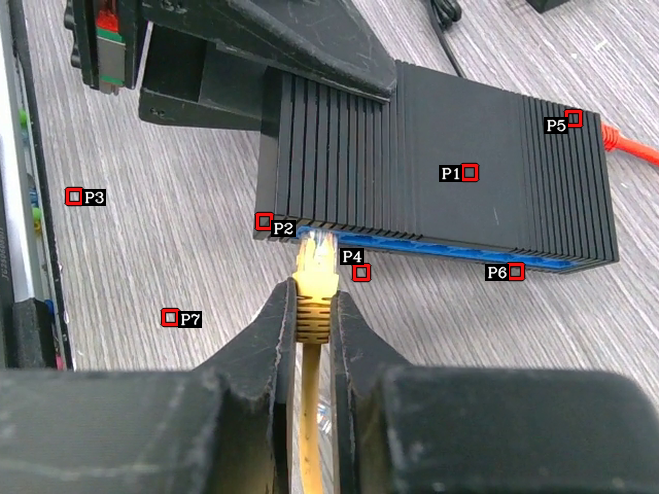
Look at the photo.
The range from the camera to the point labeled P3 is 254 mm.
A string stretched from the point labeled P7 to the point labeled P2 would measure 110 mm.
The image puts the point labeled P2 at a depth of 139 mm.
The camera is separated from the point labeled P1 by 159 mm.
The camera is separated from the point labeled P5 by 184 mm.
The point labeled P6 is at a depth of 216 mm.
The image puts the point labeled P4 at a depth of 222 mm.
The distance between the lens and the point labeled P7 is 221 mm.
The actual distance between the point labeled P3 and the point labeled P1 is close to 218 mm.
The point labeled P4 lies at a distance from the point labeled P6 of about 74 mm.
